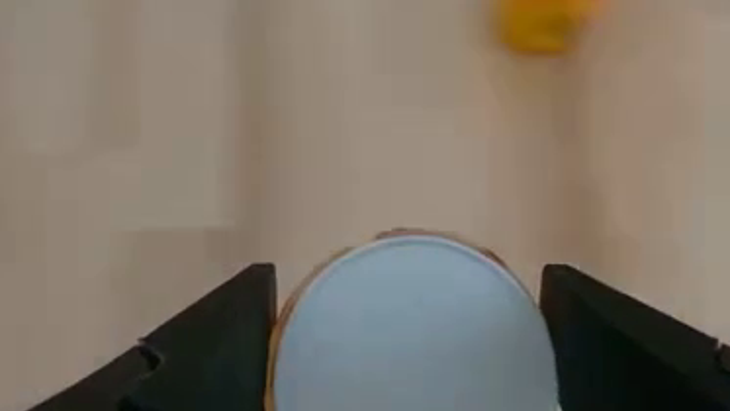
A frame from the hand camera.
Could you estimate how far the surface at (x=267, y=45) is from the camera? 26.2 centimetres.
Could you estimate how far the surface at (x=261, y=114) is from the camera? 25.7 centimetres.
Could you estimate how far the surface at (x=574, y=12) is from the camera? 21.6 centimetres.
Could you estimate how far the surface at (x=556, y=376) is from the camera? 10.0 centimetres.
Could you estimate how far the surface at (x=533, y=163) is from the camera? 24.6 centimetres.
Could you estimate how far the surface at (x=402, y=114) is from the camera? 25.3 centimetres.
